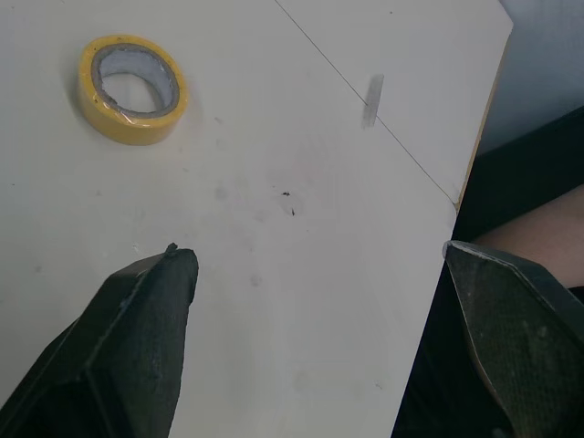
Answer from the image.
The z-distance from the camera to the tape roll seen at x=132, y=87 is 18.4 cm.
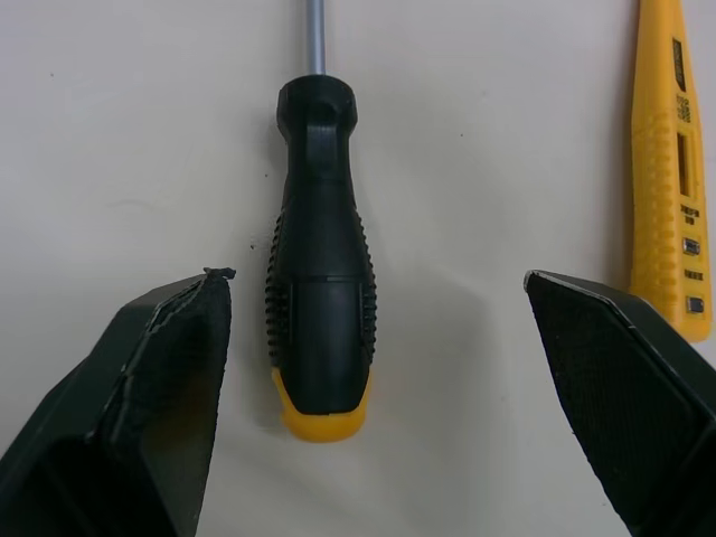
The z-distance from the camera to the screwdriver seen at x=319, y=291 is 9.5 cm.
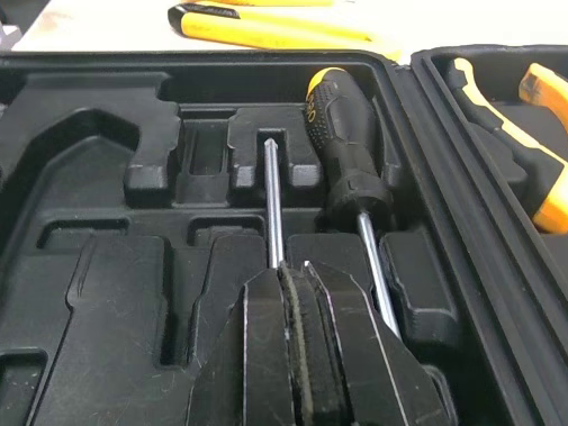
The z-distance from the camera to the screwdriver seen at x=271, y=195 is 14.1 cm.
